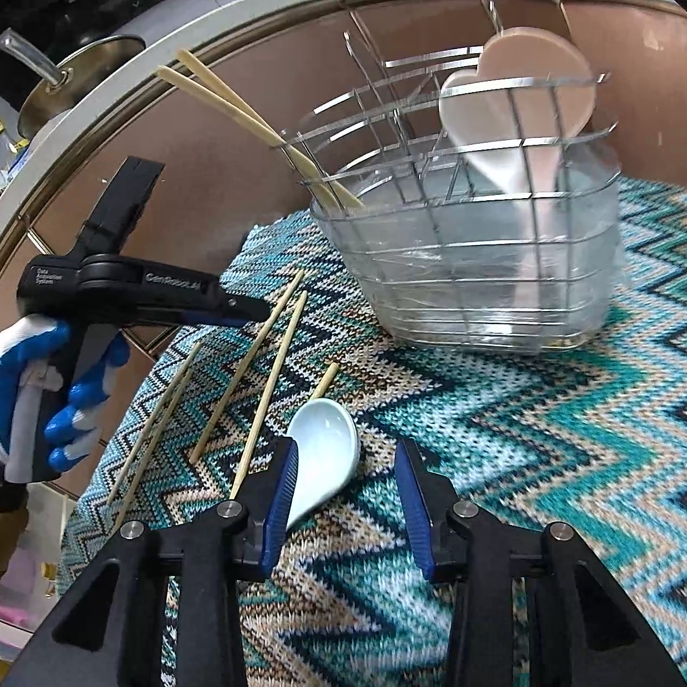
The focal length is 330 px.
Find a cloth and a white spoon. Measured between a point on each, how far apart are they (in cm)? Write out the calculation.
Cloth: at (350, 614), depth ≈ 11.6 cm
White spoon: at (324, 431), depth ≈ 16.3 cm
Difference across the image ≈ 7.9 cm
Depth difference = 16.3 - 11.6 = 4.7 cm
Straight-line distance = sqrt(difference across the image^2 + depth difference^2) = sqrt(7.9^2 + 4.7^2) = 9.2 cm
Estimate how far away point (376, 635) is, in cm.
10.5
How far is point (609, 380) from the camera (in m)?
0.124
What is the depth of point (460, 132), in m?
0.112
